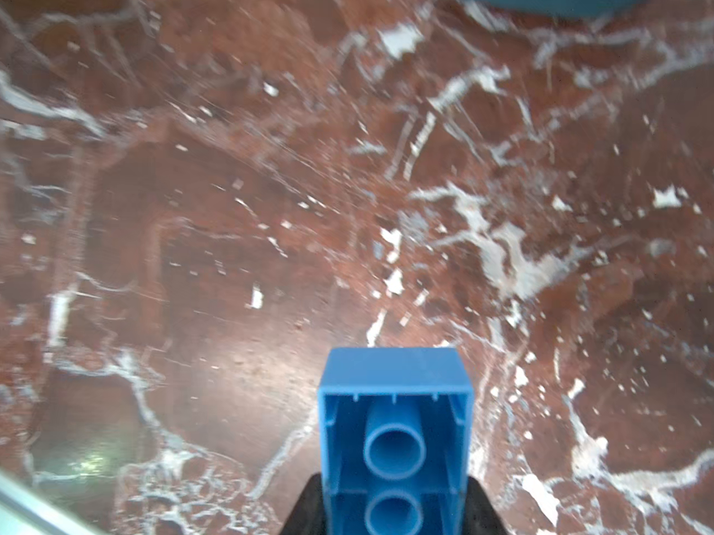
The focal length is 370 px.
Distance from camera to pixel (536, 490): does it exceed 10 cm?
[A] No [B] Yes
B
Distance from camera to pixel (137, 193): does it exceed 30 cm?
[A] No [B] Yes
A
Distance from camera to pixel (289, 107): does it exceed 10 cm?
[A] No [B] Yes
B
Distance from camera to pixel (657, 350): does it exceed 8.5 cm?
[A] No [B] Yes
B
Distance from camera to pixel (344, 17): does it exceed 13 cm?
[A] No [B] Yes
B
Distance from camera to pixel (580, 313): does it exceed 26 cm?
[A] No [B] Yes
A
